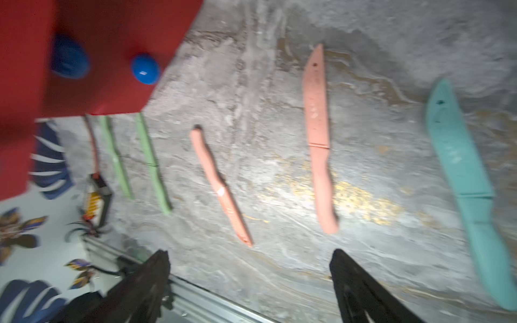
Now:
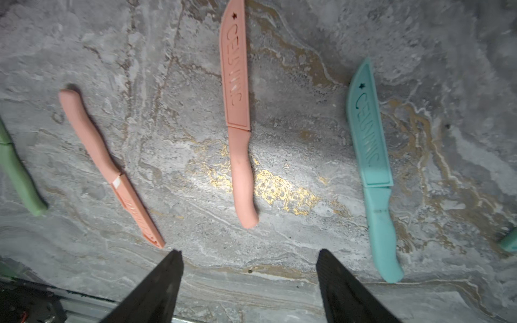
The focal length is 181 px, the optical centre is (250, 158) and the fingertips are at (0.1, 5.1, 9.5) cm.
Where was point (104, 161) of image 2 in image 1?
[213, 176]
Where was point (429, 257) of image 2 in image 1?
out of view
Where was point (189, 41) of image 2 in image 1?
[279, 86]
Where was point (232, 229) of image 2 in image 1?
[312, 235]
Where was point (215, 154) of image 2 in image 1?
[297, 168]
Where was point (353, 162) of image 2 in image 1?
[439, 172]
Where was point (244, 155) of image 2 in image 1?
[324, 168]
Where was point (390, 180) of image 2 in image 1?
[489, 190]
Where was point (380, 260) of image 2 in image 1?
[490, 282]
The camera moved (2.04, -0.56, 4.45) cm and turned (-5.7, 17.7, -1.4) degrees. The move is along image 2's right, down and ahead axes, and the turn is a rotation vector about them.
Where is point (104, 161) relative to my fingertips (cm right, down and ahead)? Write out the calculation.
Same point in image 1: (213, 176)
Lens distortion: small
With the camera's turn undone = (213, 176) rotated by (5.7, -17.7, 1.4) degrees = (149, 157)
Shift in x = 149 − 104 = 45 px
Pixels from centre = 149 − 250 = -101 px
Depth = (focal length × move right − pixels from centre × move ahead) ÷ shift = (181 × 2.04 − (-101) × 4.45) ÷ 45 = (369.24 − (-449.45)) ÷ 45 = 818.69 ÷ 45 = 18.2 cm
Right of the camera = (x − centre x) × depth ÷ focal length = (104 − 250) × 18.2 ÷ 181 = -14.7 cm
Down from the camera = (y − centre y) × depth ÷ focal length = (161 − 158) × 18.2 ÷ 181 = 0.3 cm
From the fingertips = (right, down, depth) − fingertips = (-14.7, 0.3, 18.2) − (0.1, 5.1, 9.5) = (-14.8, -4.8, 8.7) cm
Would the fingertips close on that exact spot? no
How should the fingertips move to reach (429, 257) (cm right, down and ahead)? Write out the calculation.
Same point in image 1: out of view, so can't triangulate
Depth by eye ≈ 15.5 cm
Right of the camera ≈ 15.4 cm
Down from the camera ≈ 8.0 cm
From the fingertips = (right, down, depth) − fingertips = (15.4, 8.0, 15.5) − (0.1, 5.1, 9.5) = (15.3, 2.9, 6.0) cm
Would the fingertips close on that exact spot? no
